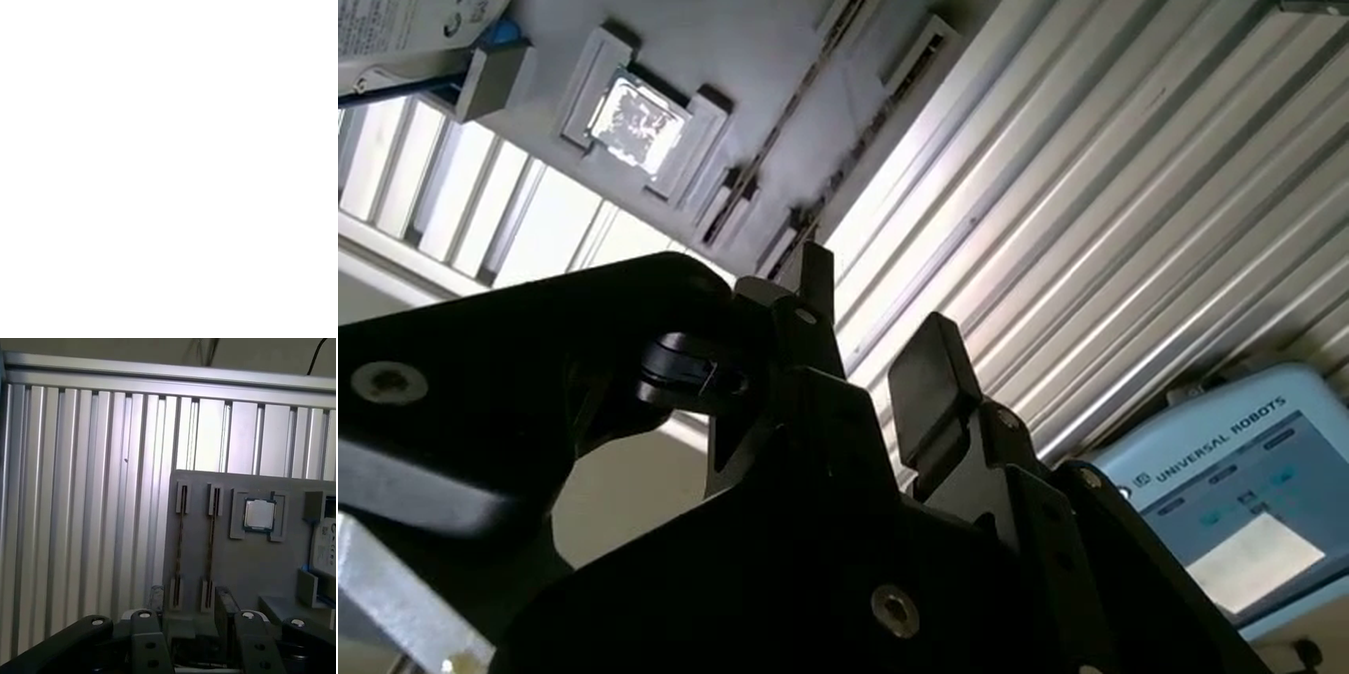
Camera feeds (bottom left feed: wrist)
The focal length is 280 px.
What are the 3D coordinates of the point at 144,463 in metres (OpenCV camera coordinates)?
(-0.029, -0.051, 0.330)

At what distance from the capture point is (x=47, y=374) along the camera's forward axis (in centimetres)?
32.7

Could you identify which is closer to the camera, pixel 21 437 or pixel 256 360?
pixel 21 437

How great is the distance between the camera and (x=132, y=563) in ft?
1.092

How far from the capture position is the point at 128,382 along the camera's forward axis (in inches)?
12.87

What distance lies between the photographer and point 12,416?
0.328 meters

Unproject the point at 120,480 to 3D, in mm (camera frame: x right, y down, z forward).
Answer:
(-57, -30, 331)

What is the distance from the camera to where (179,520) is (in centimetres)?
32.4

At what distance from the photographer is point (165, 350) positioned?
0.349 m

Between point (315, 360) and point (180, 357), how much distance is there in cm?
16.6

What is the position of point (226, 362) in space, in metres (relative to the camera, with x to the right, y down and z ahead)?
(0.075, -0.184, 0.353)

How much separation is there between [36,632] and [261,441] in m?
0.358

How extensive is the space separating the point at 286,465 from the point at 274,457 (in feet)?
0.058

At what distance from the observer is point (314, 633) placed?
0.098 meters

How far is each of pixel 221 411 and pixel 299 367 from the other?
0.412ft

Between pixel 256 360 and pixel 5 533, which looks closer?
pixel 5 533

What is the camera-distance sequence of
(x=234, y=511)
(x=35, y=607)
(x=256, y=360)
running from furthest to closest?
(x=256, y=360), (x=35, y=607), (x=234, y=511)

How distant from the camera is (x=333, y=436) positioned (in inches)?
12.90

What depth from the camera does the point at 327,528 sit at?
29.0cm

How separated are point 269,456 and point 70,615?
308mm

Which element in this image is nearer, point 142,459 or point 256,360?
point 142,459

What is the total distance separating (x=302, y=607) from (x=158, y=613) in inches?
10.99

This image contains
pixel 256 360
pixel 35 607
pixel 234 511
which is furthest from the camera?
pixel 256 360
